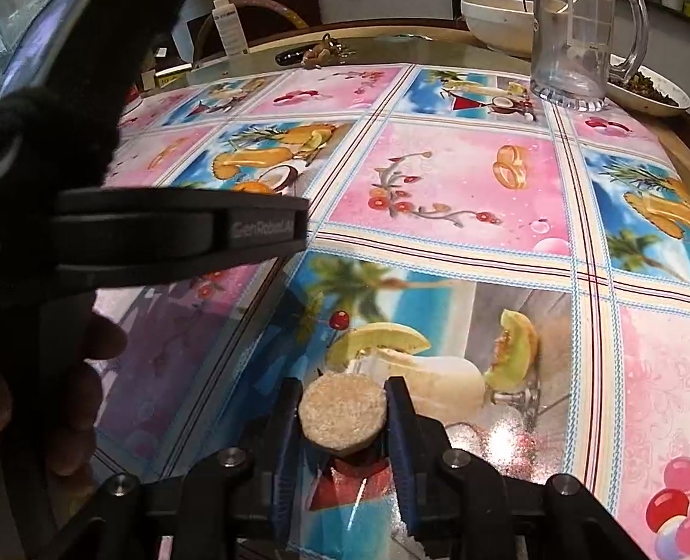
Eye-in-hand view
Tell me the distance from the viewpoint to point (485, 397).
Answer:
It's about 119 mm away.
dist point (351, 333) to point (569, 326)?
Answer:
About 91 mm.
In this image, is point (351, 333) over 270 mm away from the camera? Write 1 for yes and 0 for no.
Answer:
0
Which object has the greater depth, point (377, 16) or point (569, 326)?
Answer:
Point (377, 16), by depth.
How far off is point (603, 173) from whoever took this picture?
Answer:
About 191 mm from the camera.
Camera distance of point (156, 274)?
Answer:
Its depth is about 63 mm.
